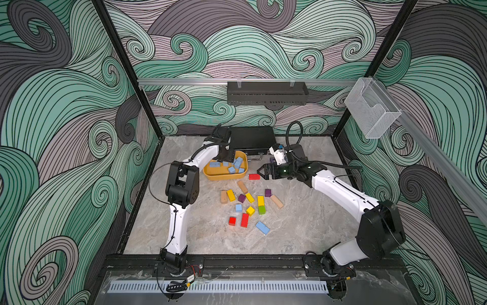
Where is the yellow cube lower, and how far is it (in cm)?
(250, 210), 88.4 cm
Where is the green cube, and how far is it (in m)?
(262, 210), 0.908 m
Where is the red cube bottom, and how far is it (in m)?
(232, 221), 0.867 m
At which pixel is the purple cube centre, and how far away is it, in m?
(242, 198), 0.931 m
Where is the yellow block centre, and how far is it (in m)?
(249, 197), 0.942 m
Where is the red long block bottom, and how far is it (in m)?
(244, 216), 0.886 m
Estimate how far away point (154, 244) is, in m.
0.807
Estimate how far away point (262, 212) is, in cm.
89.2
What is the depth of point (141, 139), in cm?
106.4
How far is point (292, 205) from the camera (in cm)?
92.6
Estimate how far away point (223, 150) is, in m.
0.799
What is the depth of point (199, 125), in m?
1.226
